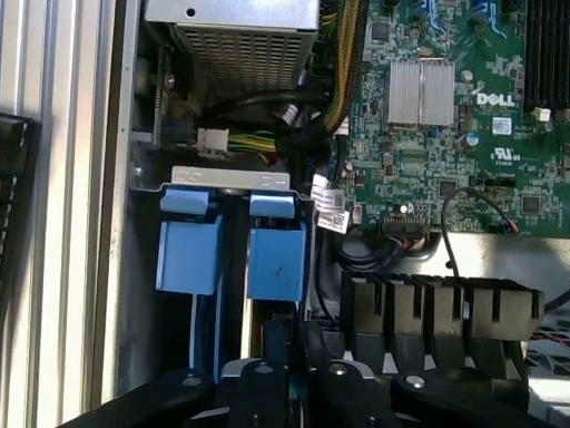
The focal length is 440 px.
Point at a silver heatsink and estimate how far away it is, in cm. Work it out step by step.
Location: (420, 91)
Opposite edges: (387, 91), (453, 91)
Span in the image = 453 - 387 = 66 px
True span ≈ 4.3 cm
Distance = focal length · true span / span in the image = 440 · 4.3 / 66 = 28.7 cm
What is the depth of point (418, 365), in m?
0.216
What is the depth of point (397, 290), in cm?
22.1
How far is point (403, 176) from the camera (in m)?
0.296
